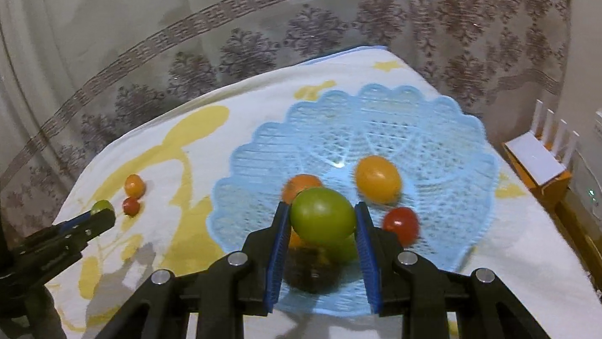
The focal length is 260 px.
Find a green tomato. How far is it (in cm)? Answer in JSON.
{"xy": [322, 216], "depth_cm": 11.0}
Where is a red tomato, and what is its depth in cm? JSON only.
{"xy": [401, 220], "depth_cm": 16.5}
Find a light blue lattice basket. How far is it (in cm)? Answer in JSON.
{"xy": [438, 148], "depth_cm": 20.6}
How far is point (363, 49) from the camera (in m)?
0.494
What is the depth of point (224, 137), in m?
0.375
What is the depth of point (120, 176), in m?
0.374
